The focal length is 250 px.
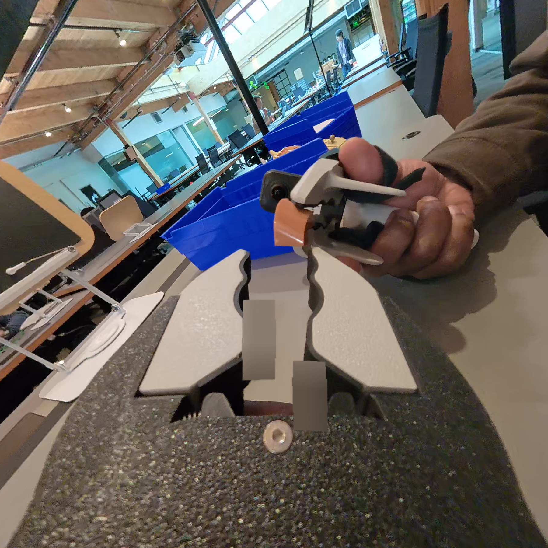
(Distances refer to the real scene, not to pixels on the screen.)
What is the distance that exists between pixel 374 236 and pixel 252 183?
424 millimetres

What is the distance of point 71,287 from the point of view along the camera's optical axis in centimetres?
170.2

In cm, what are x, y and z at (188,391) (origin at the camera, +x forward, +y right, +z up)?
(6.4, -2.1, -3.0)

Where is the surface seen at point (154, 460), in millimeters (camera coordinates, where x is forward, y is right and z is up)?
(48, -22, -35)

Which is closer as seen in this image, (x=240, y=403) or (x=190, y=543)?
(x=190, y=543)

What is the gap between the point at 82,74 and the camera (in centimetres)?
488.8

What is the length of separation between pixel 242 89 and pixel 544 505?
5.857 feet

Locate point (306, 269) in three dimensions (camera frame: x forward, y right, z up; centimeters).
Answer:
(33.3, 4.6, 0.7)

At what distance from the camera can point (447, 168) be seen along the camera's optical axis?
0.204 metres

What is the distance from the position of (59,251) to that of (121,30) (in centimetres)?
621.0

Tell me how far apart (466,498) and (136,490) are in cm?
5.7

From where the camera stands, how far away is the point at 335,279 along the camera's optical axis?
10.1 centimetres

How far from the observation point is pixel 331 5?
15.528ft

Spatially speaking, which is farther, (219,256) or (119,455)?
(219,256)

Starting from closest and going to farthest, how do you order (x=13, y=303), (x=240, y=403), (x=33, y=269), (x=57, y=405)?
(x=240, y=403)
(x=57, y=405)
(x=13, y=303)
(x=33, y=269)

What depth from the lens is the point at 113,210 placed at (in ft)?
6.014

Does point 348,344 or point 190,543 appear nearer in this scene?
point 190,543

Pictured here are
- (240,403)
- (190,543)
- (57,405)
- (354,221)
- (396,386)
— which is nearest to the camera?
(190,543)

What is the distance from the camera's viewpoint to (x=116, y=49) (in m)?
4.728

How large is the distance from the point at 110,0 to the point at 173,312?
607.2 cm

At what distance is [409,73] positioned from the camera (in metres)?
1.605

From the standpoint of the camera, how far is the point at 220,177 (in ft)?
11.222

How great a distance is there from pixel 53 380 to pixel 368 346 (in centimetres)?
60.1
